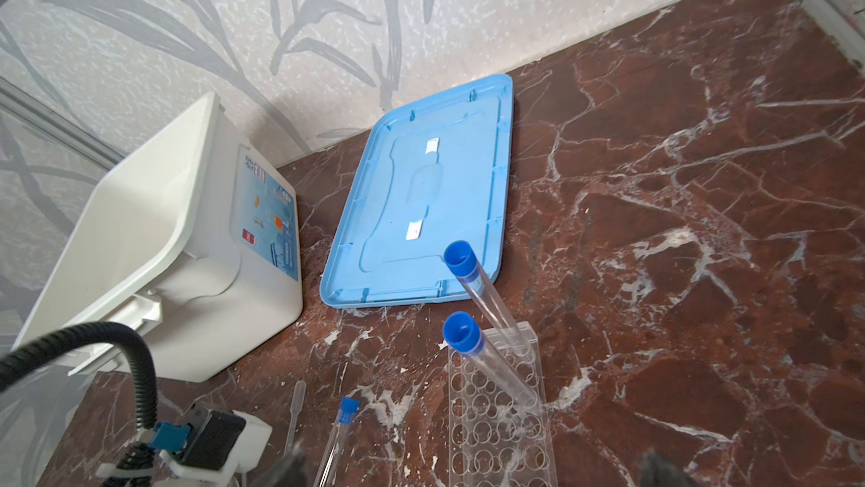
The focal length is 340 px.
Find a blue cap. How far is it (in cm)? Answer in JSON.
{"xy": [460, 329], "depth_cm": 16.0}
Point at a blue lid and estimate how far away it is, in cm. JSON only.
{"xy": [429, 187], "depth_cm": 45.9}
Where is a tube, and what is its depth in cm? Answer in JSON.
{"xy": [460, 258], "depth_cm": 18.4}
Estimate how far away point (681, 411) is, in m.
0.244
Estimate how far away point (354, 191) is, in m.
0.511
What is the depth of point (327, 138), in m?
0.678
